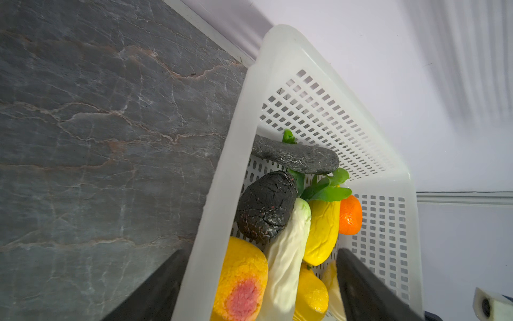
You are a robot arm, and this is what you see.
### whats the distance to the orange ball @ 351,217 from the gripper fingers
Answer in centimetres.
23.2 centimeters

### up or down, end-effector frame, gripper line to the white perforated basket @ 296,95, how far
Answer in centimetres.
up: 5.9 centimeters

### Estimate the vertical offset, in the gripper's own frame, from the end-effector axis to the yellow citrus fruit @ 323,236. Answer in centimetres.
down: 9.7 centimeters

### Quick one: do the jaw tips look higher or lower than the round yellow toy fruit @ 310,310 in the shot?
higher

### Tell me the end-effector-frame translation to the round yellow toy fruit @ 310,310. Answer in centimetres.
right: 5.6 centimeters, down: 13.6 centimeters, forward: 4.3 centimeters

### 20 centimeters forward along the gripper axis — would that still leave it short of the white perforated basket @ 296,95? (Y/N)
N

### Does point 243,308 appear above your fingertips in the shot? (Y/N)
N

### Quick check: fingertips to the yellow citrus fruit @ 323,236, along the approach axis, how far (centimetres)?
9.9 centimeters

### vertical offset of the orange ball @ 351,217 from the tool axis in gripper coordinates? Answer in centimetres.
down: 11.1 centimeters

